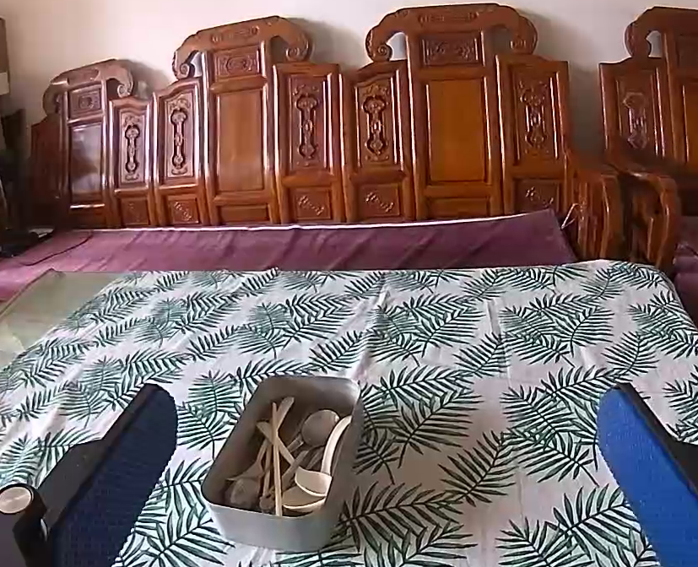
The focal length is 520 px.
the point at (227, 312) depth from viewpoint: 3 feet
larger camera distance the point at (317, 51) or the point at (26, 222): the point at (26, 222)
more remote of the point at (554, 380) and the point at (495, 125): the point at (495, 125)
